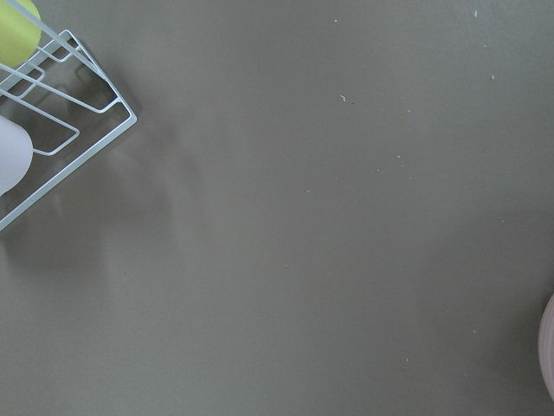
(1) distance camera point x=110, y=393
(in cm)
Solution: approximately 42cm
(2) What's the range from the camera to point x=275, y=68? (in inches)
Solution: approximately 17in
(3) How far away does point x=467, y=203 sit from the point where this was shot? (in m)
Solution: approximately 0.40m
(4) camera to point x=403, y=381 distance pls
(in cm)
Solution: approximately 39cm
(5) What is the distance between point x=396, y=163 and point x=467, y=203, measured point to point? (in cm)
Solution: approximately 8cm
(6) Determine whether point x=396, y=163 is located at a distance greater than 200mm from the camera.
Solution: yep
